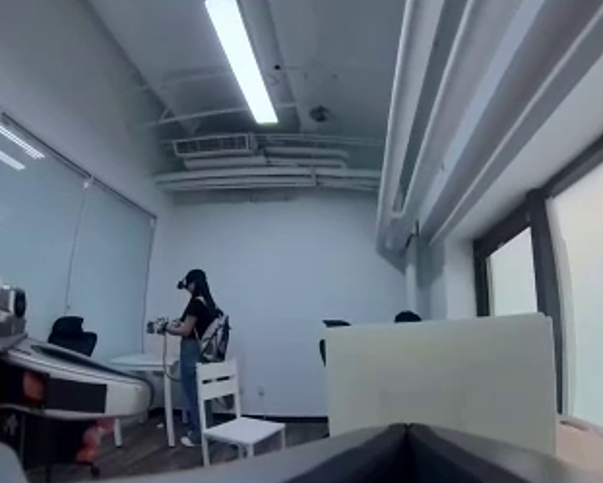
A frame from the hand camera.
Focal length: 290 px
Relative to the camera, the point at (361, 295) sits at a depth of 3.19m.
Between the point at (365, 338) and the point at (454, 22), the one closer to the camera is the point at (365, 338).
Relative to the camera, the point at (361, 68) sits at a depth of 2.49m.
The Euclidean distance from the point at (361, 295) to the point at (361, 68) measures 2.29m.
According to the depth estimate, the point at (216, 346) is 2.74m from the camera.
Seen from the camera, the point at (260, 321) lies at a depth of 3.32m.
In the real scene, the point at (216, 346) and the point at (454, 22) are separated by 3.29m, point to point.
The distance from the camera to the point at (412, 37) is 0.87m.
